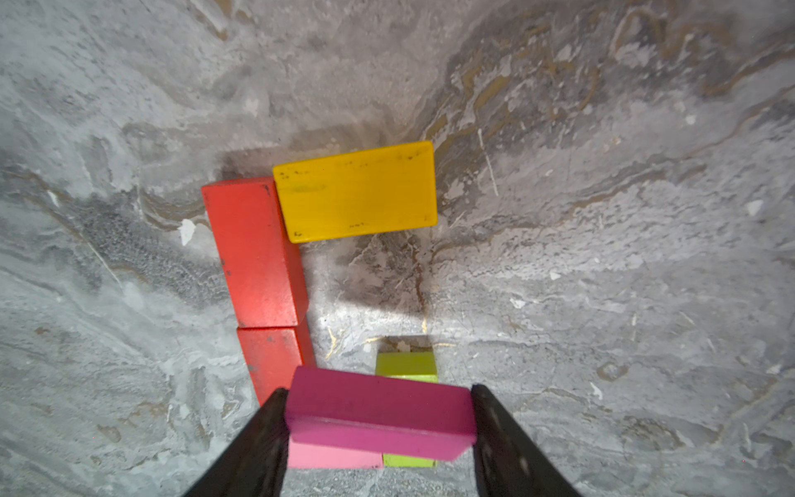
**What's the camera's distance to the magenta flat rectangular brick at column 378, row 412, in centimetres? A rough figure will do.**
Maybe 8 centimetres.

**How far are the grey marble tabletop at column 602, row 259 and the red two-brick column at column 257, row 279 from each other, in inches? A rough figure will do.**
Around 6 inches, point to point.

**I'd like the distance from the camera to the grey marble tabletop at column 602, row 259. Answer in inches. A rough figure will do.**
Close to 5 inches.

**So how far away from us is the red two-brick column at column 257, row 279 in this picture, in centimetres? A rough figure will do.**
I'd say 12 centimetres.

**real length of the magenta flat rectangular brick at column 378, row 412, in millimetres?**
I make the magenta flat rectangular brick at column 378, row 412 about 58 millimetres.

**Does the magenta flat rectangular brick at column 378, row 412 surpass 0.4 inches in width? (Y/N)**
Y

